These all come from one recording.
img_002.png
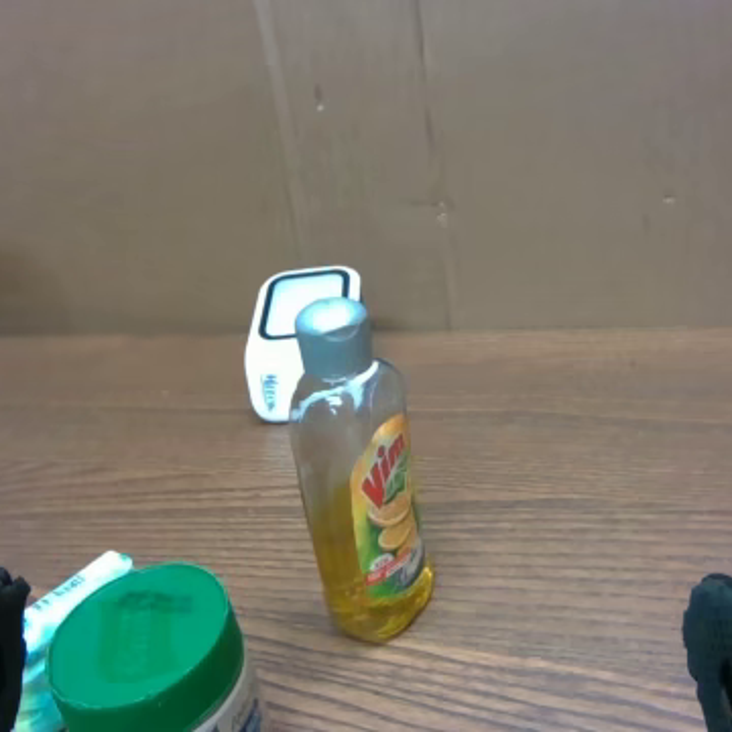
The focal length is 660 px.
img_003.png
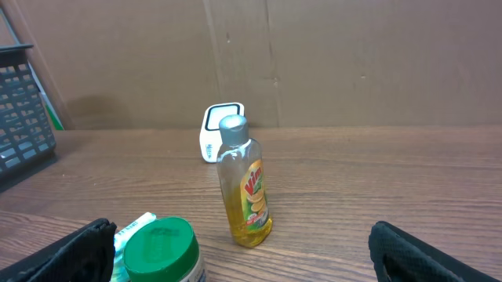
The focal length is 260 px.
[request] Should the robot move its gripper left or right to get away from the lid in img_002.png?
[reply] right
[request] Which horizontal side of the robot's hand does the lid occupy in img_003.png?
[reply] left
